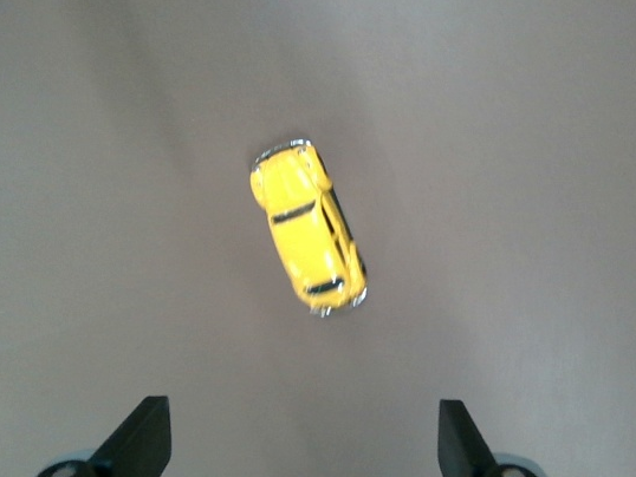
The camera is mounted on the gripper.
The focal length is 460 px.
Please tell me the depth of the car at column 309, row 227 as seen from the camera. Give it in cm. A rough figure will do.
27 cm.
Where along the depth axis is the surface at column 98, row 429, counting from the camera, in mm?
369 mm.
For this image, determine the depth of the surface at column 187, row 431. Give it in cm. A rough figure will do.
35 cm.
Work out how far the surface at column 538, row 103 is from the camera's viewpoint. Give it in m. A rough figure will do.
0.26 m.
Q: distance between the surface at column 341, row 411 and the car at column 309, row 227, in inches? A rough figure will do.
6 in.
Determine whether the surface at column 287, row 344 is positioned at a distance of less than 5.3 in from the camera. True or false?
False.
